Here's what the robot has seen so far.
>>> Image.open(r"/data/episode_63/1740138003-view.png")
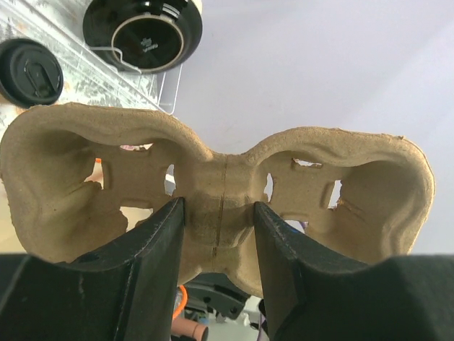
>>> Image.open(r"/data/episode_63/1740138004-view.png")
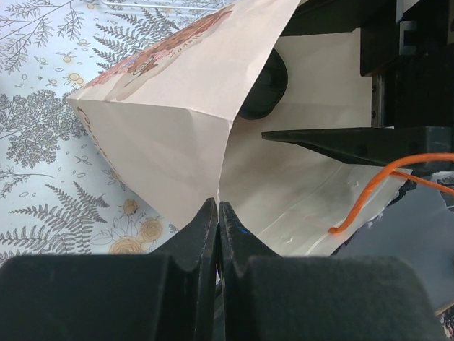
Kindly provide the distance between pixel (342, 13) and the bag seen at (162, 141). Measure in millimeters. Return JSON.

{"result_mm": 153}

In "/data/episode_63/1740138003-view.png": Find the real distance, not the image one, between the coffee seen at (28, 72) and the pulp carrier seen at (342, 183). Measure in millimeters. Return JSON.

{"result_mm": 385}

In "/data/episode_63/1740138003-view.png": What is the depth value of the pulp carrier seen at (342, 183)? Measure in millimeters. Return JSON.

{"result_mm": 169}

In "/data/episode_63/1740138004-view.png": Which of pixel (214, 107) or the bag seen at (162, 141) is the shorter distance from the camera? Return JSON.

{"result": "pixel (214, 107)"}

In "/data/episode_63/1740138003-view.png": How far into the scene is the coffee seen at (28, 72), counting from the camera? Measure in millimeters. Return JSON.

{"result_mm": 345}

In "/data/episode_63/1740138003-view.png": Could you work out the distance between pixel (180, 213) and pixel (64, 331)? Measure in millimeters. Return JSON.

{"result_mm": 89}

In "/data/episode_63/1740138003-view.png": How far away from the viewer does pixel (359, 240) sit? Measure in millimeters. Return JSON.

{"result_mm": 164}

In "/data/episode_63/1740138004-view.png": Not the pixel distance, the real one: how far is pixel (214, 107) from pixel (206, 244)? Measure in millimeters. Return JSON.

{"result_mm": 65}

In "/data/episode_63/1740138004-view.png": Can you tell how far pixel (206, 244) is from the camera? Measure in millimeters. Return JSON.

{"result_mm": 86}

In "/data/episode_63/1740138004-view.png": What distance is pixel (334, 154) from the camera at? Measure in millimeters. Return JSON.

{"result_mm": 219}

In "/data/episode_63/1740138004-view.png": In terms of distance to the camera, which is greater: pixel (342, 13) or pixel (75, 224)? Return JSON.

{"result": "pixel (75, 224)"}

